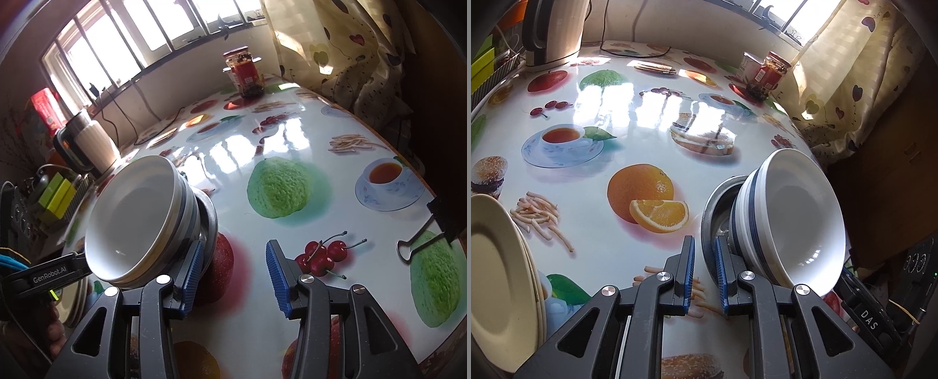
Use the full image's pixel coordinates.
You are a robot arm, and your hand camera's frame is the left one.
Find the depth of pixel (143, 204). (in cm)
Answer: Approx. 15.5 centimeters
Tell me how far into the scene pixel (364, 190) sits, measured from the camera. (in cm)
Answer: Approx. 14.4 centimeters
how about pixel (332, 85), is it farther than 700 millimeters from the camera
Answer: No
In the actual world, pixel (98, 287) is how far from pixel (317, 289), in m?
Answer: Approx. 0.298 meters
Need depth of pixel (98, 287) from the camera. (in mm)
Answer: Approx. 196 millimeters
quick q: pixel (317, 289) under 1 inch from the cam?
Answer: No
